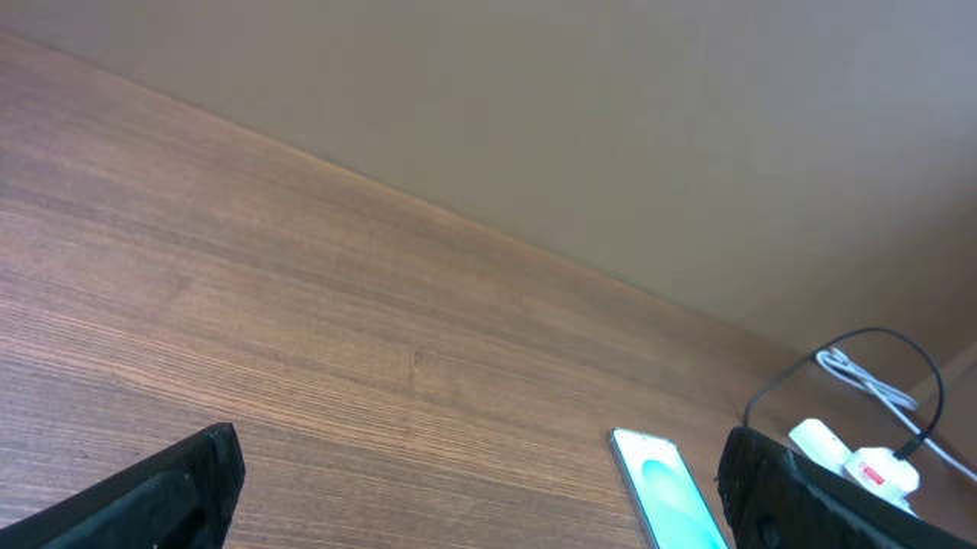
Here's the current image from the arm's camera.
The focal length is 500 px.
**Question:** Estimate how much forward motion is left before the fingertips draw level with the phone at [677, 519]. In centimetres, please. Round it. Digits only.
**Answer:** 17

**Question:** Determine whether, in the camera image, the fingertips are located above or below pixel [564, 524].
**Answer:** above

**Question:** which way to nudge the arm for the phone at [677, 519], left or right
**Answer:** right

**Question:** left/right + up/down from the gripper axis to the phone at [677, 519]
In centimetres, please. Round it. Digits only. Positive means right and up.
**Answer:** (14, -25)

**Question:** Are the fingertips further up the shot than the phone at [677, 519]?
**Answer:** yes

